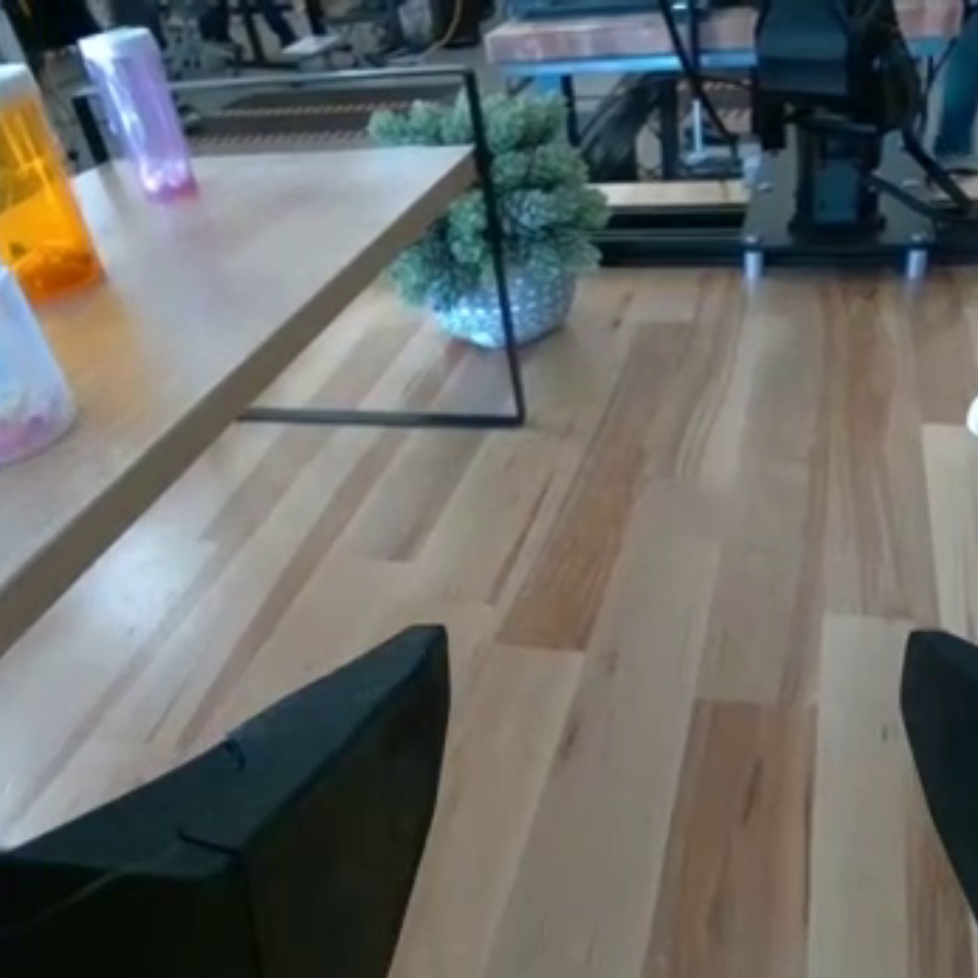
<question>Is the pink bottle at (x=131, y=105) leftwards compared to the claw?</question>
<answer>yep</answer>
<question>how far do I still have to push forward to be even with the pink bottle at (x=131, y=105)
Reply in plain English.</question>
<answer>To be level with the pink bottle at (x=131, y=105), the gripper must still advance 30.5 cm.</answer>
